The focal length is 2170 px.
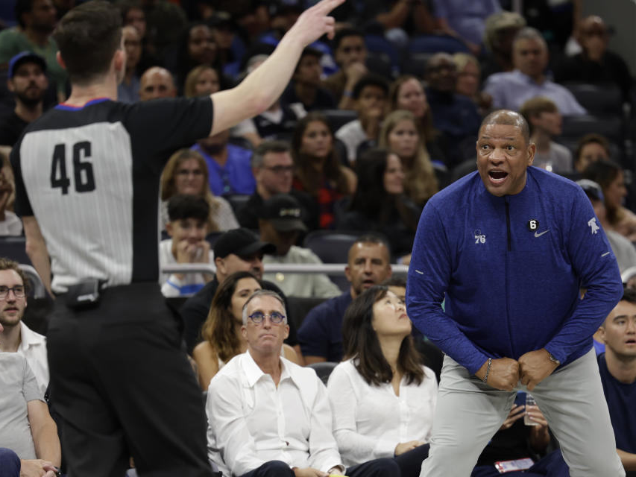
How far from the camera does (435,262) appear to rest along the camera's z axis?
896cm

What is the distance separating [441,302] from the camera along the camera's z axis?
919 centimetres

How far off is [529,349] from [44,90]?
406 inches

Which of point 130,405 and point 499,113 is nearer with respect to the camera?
point 130,405

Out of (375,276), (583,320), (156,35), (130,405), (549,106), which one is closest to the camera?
(130,405)

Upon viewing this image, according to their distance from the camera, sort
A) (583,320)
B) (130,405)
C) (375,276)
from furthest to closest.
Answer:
(375,276) → (583,320) → (130,405)

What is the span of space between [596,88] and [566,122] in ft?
7.01

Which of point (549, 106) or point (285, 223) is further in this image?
point (549, 106)

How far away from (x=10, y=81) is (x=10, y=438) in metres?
8.28

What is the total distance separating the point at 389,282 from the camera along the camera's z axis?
42.3 feet

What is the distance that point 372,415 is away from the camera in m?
11.7

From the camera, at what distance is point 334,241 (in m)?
16.1

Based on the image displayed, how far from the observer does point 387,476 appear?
10946 millimetres

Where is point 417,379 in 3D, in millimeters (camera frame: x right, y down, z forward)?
(551, 779, 11970)

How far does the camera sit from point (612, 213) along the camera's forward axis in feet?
57.3

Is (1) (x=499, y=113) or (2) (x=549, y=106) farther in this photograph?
(2) (x=549, y=106)

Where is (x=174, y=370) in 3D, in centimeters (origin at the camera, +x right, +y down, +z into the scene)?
(-46, 43, 700)

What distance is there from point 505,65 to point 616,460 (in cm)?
1618

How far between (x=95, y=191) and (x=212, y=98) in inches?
19.4

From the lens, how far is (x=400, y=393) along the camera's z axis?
11868mm

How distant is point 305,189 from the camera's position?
18359mm

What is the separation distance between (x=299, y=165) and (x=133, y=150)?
1149cm

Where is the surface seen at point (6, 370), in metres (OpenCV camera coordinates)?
(-1.57, 0.67, 10.96)
